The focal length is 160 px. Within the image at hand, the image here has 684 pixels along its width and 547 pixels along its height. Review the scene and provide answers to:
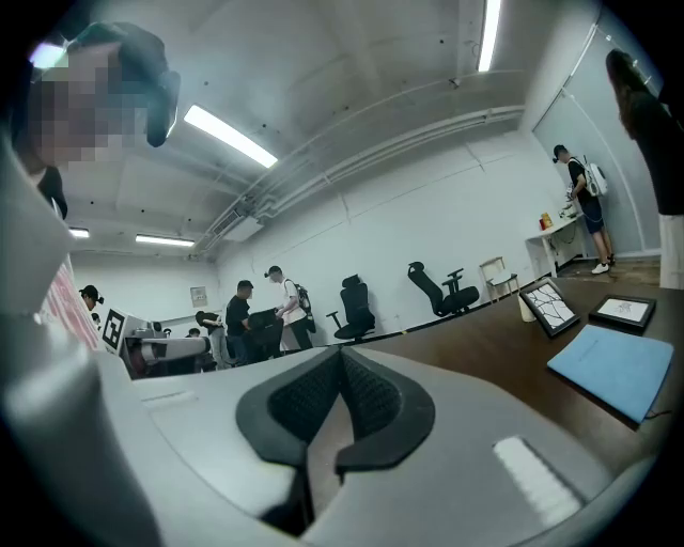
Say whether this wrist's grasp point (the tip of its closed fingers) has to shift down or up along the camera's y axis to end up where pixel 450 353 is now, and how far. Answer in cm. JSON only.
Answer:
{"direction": "down", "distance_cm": 21.0}

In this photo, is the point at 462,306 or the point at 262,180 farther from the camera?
the point at 262,180

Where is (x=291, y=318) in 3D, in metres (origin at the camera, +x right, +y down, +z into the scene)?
(-0.819, 0.853, 2.444)

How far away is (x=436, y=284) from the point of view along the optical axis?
224.1 cm

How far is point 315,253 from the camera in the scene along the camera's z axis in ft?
9.99

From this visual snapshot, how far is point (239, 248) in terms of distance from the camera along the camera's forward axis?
3.94 m

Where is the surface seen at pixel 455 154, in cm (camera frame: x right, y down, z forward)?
(193.6, -190.3, 208.1)

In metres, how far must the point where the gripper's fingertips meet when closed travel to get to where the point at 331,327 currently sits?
3.00

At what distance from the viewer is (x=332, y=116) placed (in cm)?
219.8

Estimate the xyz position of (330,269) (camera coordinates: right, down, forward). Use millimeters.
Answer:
(-211, 72, 2915)

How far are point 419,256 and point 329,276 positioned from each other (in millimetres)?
1569

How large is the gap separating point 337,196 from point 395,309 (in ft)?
7.45

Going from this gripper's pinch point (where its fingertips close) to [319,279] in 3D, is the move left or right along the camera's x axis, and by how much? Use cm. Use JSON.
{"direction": "left", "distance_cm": 43.4}

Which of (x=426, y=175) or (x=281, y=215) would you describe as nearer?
(x=426, y=175)

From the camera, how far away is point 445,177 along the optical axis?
217.3cm

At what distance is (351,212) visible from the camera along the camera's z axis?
2.78m

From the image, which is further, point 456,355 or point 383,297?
point 383,297

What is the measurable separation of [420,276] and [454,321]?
5.348 feet

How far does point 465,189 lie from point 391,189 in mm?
1217

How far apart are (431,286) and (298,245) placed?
2.51 m

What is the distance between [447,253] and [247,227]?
3.79 m

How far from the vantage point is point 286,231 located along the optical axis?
332.3cm

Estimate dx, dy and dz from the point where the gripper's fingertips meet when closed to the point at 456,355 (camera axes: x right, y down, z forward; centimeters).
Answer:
(33.8, 20.6, 26.6)

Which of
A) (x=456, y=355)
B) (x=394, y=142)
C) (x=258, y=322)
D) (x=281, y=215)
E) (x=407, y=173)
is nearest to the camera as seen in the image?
(x=456, y=355)

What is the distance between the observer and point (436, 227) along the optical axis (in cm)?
224.6

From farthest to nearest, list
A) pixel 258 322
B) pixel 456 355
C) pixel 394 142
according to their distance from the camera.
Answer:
pixel 394 142
pixel 258 322
pixel 456 355

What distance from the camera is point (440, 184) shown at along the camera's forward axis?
2.21 m
